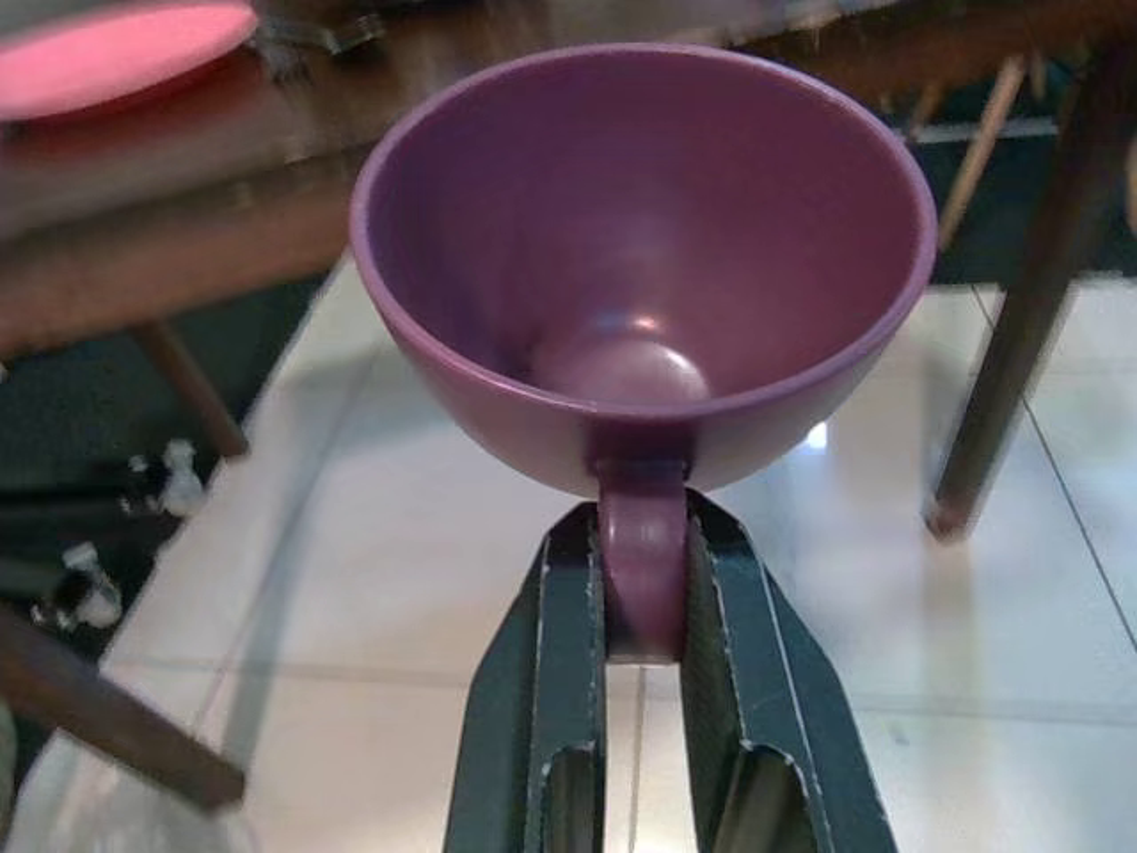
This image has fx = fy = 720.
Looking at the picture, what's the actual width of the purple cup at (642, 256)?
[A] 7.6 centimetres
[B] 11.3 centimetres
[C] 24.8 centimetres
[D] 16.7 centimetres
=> A
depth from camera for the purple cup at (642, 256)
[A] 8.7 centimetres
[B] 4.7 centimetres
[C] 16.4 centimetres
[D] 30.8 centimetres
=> C
